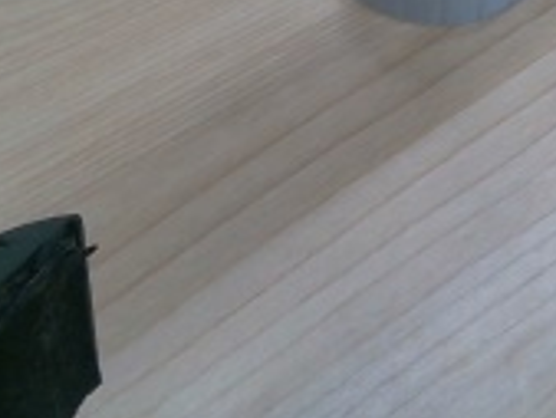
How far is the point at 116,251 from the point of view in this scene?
17.3 cm

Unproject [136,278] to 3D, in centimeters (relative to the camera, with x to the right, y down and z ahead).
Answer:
(-3.2, 1.6, 16.8)

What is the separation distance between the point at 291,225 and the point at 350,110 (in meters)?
0.04

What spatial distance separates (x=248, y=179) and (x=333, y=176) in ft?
0.07

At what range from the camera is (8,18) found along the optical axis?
0.21 m

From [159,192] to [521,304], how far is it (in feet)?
0.29

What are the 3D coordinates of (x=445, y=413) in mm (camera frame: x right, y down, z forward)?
(34, 42, 143)

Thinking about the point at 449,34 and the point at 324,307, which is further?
the point at 449,34

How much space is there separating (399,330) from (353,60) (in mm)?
75

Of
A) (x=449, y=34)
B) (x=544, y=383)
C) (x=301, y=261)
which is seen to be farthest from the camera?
(x=449, y=34)

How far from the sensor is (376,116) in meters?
0.18

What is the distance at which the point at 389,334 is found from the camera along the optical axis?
153 mm

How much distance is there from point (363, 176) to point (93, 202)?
67mm

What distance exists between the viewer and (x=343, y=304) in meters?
0.16

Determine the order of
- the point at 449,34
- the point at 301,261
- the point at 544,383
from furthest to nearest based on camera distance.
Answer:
the point at 449,34
the point at 301,261
the point at 544,383

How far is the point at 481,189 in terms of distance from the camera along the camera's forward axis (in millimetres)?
165

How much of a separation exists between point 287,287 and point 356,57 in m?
0.07

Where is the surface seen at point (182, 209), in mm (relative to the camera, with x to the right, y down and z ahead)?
(-23, 0, 175)

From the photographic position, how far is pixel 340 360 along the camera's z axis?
15.2 centimetres

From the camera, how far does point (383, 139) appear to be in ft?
0.58

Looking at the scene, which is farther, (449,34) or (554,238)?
(449,34)

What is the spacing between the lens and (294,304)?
15.9cm
